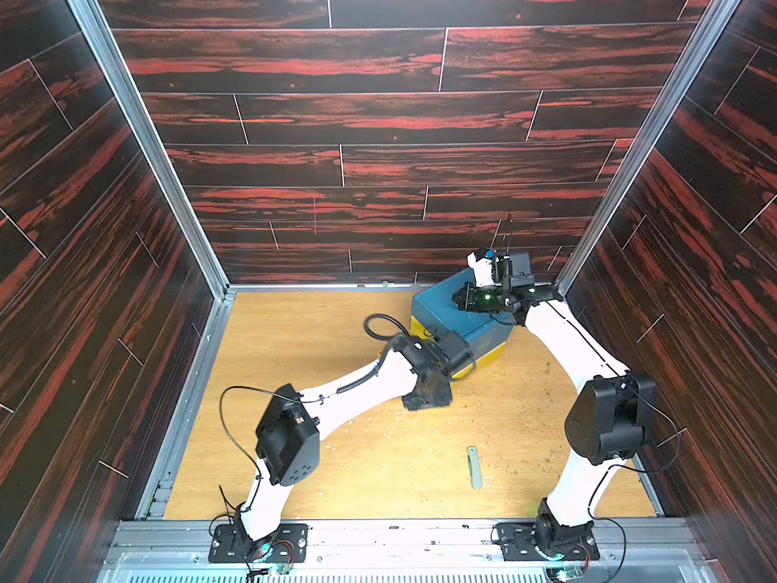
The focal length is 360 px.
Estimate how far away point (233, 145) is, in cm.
87.7
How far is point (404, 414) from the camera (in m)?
0.941
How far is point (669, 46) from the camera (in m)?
0.732
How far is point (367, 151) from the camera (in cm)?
88.3
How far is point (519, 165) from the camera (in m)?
0.920
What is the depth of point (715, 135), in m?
0.702
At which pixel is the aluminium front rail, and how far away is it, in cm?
(651, 548), 75.4 cm
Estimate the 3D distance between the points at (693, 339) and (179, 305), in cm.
126.0
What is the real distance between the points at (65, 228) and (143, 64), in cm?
39.7
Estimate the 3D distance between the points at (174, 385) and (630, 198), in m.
1.330
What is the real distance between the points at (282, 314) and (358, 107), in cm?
64.7
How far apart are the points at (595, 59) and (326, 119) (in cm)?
58.1
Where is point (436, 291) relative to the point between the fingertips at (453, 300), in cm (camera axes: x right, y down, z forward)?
-4.1, -2.5, 1.5
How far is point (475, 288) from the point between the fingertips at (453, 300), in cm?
10.6
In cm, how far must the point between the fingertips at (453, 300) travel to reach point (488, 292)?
13.8
